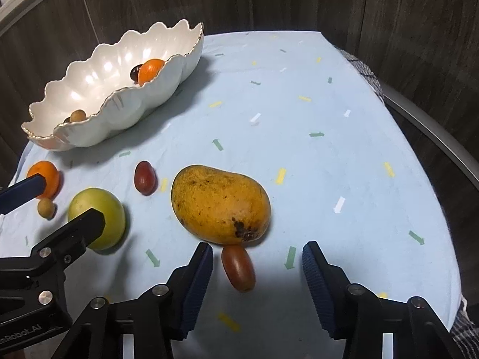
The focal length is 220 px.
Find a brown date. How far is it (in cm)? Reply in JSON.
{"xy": [236, 263], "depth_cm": 12.5}
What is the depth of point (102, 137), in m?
0.189
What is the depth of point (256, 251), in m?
0.141
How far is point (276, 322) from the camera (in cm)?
11.5
